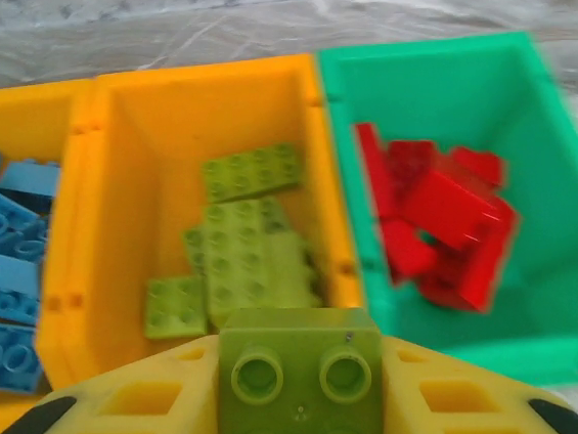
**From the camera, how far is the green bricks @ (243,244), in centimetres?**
21.8 centimetres.

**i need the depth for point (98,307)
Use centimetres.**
Maybe 17.3 centimetres.

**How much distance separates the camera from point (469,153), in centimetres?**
It's 24.2 centimetres away.

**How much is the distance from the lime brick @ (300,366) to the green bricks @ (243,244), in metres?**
Close to 0.145 metres.

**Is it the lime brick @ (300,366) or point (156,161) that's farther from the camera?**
The more distant is point (156,161).

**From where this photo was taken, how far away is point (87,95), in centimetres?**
21.0 centimetres.

